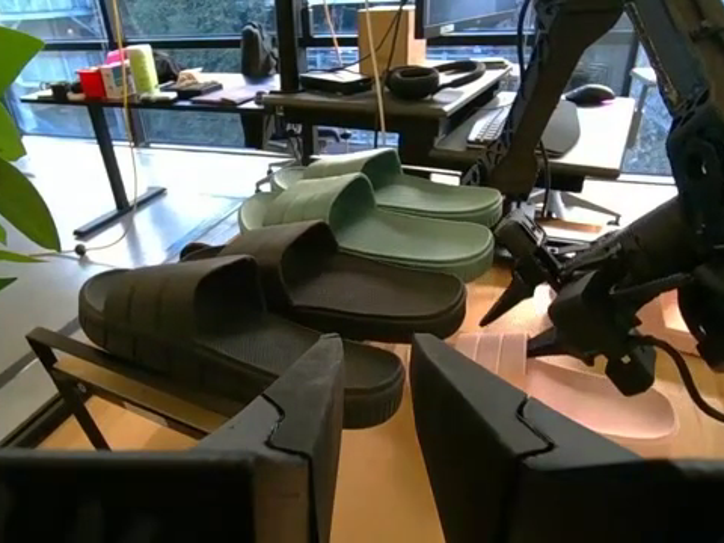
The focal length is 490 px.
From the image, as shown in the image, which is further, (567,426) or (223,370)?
(223,370)

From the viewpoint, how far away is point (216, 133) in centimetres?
372.3

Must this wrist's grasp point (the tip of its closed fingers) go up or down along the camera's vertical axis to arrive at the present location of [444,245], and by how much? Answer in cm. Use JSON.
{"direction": "up", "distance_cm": 4.3}

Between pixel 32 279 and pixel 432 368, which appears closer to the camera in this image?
pixel 432 368

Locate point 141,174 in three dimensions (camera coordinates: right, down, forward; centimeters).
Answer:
(-176.0, -77.4, 375.7)

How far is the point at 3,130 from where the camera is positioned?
0.423ft

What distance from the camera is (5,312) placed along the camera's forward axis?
208.2 cm

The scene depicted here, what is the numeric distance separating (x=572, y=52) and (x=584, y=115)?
3.052ft

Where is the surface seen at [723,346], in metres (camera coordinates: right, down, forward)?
(0.246, 0.051, 0.351)

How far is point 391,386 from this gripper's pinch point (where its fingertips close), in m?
0.176

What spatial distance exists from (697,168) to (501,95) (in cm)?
112.6

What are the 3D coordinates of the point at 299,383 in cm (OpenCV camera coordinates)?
(-1.0, 1.8, 7.9)

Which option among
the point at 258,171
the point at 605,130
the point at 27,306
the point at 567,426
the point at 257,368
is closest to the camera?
the point at 567,426

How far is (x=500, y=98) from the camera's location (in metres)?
1.362

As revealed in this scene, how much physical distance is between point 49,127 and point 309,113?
4111 millimetres

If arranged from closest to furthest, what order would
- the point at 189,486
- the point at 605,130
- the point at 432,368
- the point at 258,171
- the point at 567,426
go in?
the point at 189,486 < the point at 567,426 < the point at 432,368 < the point at 605,130 < the point at 258,171

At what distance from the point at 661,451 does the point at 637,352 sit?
121 millimetres

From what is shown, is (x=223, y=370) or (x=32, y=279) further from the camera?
(x=32, y=279)

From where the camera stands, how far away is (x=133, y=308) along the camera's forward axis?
0.943 feet

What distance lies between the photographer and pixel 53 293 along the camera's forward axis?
2.243 metres

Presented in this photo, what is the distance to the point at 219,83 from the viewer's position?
2.798 metres

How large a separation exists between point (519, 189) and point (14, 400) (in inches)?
71.01

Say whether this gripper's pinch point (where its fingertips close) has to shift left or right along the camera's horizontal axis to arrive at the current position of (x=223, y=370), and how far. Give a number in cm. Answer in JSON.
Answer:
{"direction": "left", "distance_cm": 8.0}

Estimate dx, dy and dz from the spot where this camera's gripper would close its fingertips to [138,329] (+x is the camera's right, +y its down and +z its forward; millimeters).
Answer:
(-137, 15, 176)

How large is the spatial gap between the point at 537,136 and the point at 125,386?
54.3 centimetres

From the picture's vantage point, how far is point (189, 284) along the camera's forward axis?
11.19 inches

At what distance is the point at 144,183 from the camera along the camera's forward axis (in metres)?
3.592
